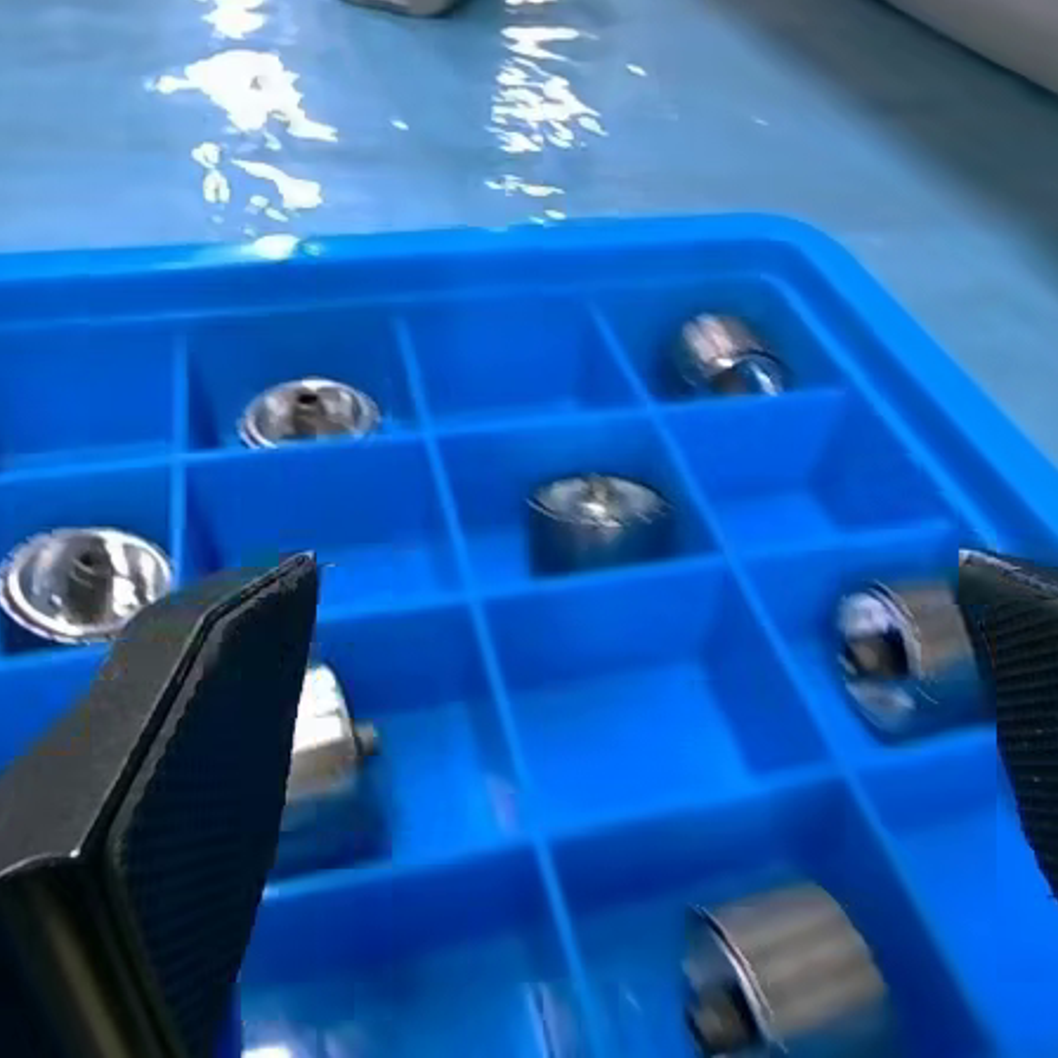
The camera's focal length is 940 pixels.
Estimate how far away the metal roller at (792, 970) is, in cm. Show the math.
Real size ≈ 2.7 cm
Edge pixels: (683, 970), (877, 970)
Size in the image = 877 − 683 = 194 px
Depth = focal length × real size / size in the image = 940 × 2.7 / 194 = 13.1 cm
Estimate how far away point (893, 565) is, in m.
0.195
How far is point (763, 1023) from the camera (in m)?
0.128
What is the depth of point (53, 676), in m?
0.152
